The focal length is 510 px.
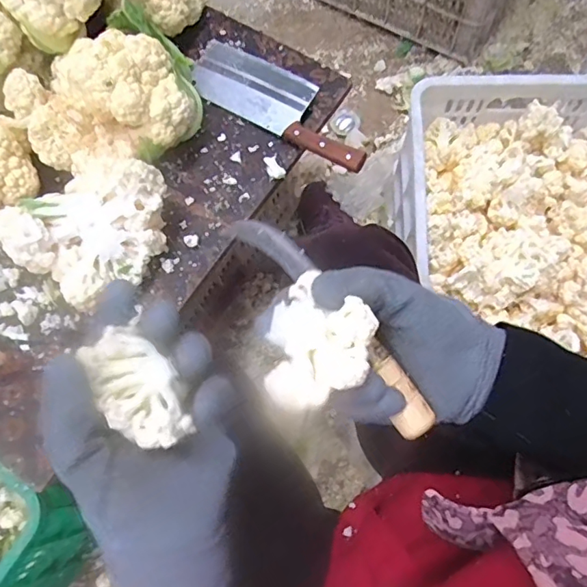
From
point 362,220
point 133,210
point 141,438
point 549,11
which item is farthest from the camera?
point 549,11

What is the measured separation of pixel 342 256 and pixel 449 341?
0.464ft

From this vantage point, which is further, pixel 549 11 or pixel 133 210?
pixel 549 11

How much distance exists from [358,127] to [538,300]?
1.855 ft

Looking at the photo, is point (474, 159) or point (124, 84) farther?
point (474, 159)

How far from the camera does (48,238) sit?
612 millimetres

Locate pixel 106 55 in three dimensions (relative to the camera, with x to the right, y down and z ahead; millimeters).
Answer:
(-232, -295, 634)

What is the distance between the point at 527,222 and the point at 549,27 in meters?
0.693

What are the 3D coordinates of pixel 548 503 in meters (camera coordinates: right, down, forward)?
(0.135, 0.111, 0.272)

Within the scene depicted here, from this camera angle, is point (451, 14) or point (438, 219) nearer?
point (438, 219)

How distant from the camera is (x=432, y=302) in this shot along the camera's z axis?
31.0cm

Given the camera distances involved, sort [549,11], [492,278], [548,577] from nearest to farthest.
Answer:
[548,577]
[492,278]
[549,11]

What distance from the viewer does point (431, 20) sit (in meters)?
1.098

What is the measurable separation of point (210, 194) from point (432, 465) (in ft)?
1.586

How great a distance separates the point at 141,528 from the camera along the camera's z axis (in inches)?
10.74

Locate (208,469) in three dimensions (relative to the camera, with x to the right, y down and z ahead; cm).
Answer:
(-5.1, 10.6, 30.8)

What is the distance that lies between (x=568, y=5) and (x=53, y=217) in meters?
1.244

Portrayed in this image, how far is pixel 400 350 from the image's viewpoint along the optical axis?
1.069ft

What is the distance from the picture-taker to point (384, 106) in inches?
44.22

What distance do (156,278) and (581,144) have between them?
678mm

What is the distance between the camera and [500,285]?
2.317ft

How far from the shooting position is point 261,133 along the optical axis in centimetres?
75.7

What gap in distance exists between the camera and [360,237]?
1.532 ft
